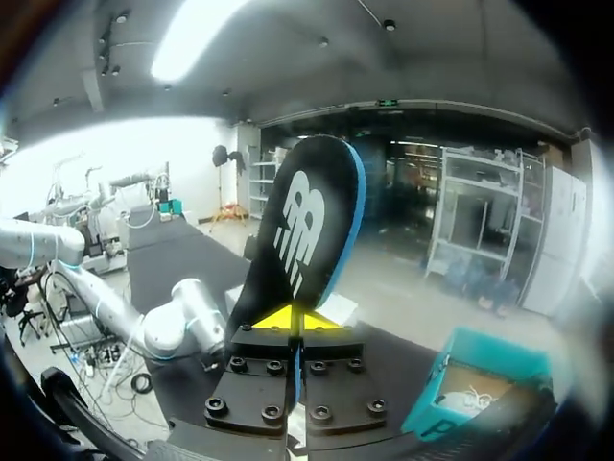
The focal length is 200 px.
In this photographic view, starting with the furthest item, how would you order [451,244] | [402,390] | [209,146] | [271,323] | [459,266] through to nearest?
[209,146] → [451,244] → [459,266] → [402,390] → [271,323]

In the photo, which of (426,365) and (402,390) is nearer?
(402,390)

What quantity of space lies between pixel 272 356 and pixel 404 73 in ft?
10.81

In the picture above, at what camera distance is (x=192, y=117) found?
3.58 m

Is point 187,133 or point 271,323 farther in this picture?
point 187,133

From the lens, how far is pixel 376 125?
320.6 cm

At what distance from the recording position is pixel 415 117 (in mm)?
2625

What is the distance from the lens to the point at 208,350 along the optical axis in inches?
14.18

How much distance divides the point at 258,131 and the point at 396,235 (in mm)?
4366

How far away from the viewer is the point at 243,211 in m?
5.20

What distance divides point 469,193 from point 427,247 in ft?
5.40

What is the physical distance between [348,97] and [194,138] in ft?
11.12

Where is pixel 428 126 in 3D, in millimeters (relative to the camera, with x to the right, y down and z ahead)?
(2148, -1788, 2549)

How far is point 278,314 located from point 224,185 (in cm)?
507.7

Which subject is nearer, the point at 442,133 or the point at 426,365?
the point at 426,365

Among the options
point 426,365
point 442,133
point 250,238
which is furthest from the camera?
point 442,133

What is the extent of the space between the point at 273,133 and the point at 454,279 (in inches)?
198.93

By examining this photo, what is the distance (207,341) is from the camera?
0.37m

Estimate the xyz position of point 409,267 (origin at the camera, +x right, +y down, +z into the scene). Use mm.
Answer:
(1667, 528, 2756)

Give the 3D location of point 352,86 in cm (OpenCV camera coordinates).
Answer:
(88.7, -247.7, 270.4)

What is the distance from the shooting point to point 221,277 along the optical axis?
3.128 ft

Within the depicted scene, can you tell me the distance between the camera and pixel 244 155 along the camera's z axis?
4.80 meters

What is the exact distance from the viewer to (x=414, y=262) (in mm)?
2881
